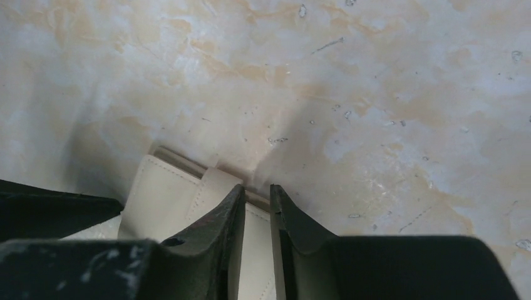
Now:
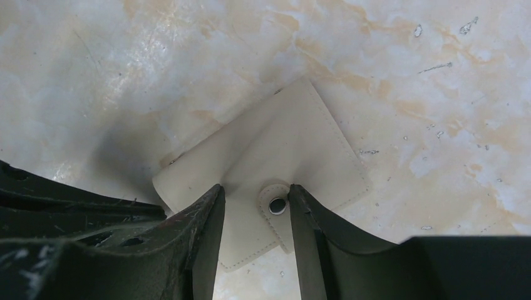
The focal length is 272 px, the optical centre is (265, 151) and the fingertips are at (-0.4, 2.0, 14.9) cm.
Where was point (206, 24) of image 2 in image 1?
[117, 40]
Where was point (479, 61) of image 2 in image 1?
[373, 31]
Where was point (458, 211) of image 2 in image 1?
[385, 196]
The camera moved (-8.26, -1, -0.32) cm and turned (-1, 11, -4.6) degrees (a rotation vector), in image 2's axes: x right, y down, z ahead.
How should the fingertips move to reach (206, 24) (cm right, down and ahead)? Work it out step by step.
Match in image 1: (117, 40)
Lens distortion: small
Without the rotation = (117, 40) rotated by (1, -11, 4.6) degrees = (50, 3)
Shift in x = 50 - 206 = -156 px
Pixels from centre = 50 - 265 = -215 px
Depth = (focal length * move right - pixels from centre * move ahead) / shift = (272 * (-8.26) - (-215) * (-0.32)) / (-156) = (-2246.72 - 68.8) / (-156) = -2315.52 / (-156) = 14.8 cm
Right of the camera: about -3.3 cm
Down from the camera: about -7.1 cm
From the fingertips = (right, down, depth) - fingertips = (-3.3, -7.1, 14.8) - (-0.4, 2.0, 14.9) = (-2.9, -9.1, -0.1) cm
Between the fingers? no
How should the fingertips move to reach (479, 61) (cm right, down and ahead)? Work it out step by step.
Match in image 1: (373, 31)
Lens distortion: small
Without the rotation = (373, 31) rotated by (1, -11, 4.6) degrees = (326, 39)
Shift in x = 326 - 479 = -153 px
Pixels from centre = 326 - 265 = 61 px
Depth = (focal length * move right - pixels from centre * move ahead) / shift = (272 * (-8.26) - 61 * (-0.32)) / (-153) = (-2246.72 - (-19.52)) / (-153) = -2227.2 / (-153) = 14.6 cm
Right of the camera: about 11.7 cm
Down from the camera: about -4.9 cm
From the fingertips = (right, down, depth) - fingertips = (11.7, -4.9, 14.6) - (-0.4, 2.0, 14.9) = (12.1, -6.9, -0.3) cm
Between the fingers? no
